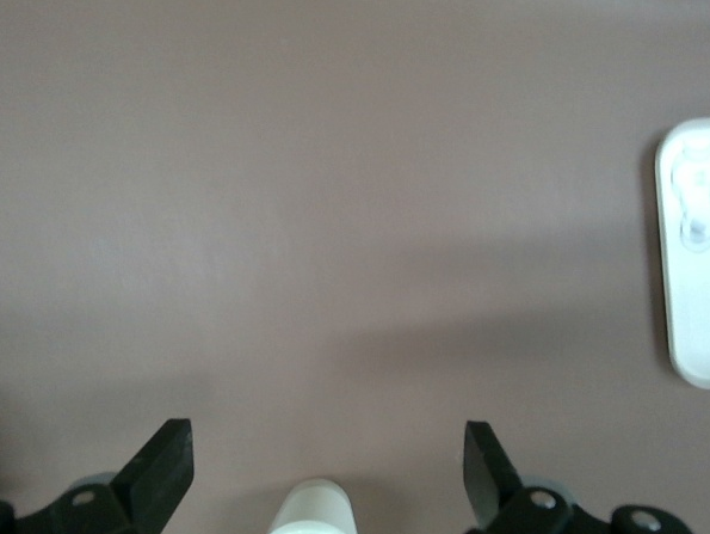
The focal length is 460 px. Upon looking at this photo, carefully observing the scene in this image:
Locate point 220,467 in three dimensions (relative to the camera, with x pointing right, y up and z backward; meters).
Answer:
(-0.114, -0.170, -0.388)

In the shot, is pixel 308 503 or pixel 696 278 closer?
pixel 308 503

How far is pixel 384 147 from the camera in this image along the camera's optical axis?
387 mm

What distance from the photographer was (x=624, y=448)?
40.1 cm

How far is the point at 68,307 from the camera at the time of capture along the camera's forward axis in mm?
379

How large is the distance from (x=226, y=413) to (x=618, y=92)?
43.2 centimetres

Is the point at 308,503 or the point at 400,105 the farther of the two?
the point at 400,105

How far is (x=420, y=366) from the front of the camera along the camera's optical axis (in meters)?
0.39

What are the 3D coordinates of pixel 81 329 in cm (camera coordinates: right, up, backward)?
(-22.6, -5.1, -38.0)

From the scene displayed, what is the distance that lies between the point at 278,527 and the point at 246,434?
3.57 inches

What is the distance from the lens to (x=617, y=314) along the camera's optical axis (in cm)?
39.8

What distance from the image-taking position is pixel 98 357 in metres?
0.38

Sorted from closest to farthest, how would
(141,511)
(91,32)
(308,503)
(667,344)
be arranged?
(141,511), (308,503), (91,32), (667,344)

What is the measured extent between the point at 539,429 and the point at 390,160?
0.868 feet

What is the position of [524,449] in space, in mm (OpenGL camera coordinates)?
(147, -159, -398)

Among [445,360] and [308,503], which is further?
[445,360]

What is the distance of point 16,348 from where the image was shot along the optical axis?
379mm

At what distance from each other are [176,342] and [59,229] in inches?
5.20

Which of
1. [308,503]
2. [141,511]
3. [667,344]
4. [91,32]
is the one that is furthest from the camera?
[667,344]

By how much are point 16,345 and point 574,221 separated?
479 mm

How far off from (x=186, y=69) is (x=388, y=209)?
20.1cm

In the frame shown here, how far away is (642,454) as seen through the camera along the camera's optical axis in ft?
1.32

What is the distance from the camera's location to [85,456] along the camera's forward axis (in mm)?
383
